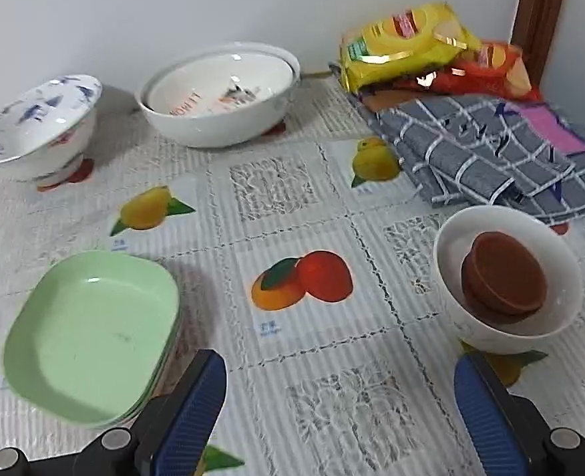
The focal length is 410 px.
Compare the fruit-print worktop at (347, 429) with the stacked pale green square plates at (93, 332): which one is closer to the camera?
the fruit-print worktop
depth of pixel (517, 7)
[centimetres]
56.7 cm
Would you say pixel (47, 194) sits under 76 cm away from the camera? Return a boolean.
true
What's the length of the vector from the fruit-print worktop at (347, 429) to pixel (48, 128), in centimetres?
52.4 cm
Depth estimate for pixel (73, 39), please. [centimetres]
45.3 cm
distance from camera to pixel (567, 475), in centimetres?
5.5 cm
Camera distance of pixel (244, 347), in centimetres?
30.2 cm
